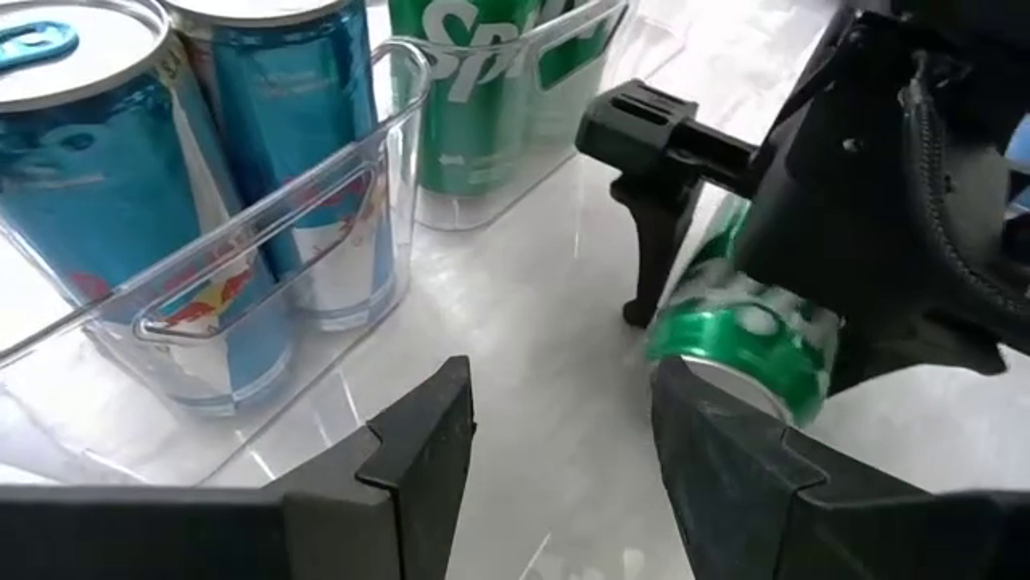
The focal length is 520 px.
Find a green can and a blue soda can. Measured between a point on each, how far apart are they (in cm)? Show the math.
Green can: pixel (752, 337), depth ≈ 16.5 cm
Blue soda can: pixel (116, 182), depth ≈ 12.0 cm
Offset in the image plane ≈ 17.2 cm
Depth offset = 16.5 − 12.0 = 4.5 cm
Distance = √(offset in the image plane² + depth offset²) = √(17.2² + 4.5²) = 17.8 cm
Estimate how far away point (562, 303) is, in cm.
26.2
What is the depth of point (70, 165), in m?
0.112
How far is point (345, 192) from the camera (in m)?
0.169
